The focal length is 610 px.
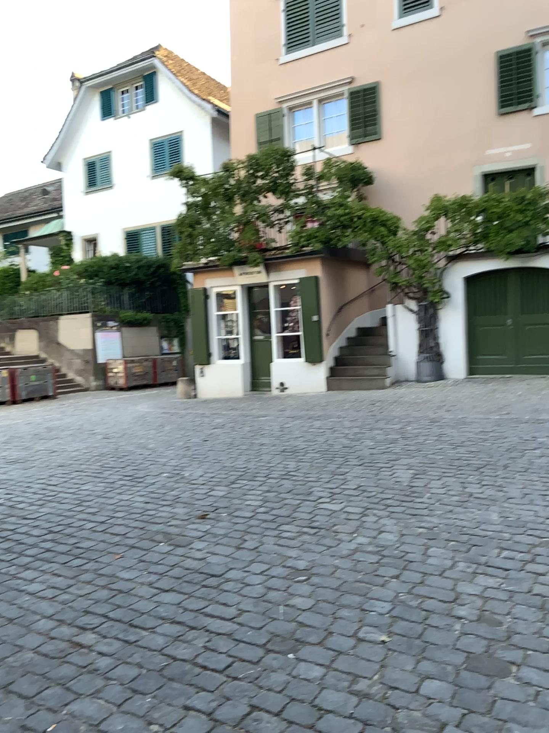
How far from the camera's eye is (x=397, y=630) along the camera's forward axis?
8.65 feet

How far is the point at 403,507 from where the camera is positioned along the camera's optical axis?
4.28m

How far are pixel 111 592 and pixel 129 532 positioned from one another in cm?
97

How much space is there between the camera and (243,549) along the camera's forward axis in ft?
12.1

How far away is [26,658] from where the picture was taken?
261cm

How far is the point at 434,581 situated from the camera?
3082mm

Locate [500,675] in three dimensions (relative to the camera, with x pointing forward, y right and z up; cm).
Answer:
(229, 85, -119)

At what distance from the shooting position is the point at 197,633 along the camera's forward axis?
272 centimetres

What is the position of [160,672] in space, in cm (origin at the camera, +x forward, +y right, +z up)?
(244, -45, -126)

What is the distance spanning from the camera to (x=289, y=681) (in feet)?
7.64

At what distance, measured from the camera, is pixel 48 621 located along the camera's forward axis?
9.57ft

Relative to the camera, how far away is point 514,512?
399cm

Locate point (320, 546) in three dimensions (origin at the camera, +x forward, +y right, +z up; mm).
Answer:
(3637, 280, -1124)

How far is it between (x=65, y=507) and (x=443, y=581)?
3.09 metres
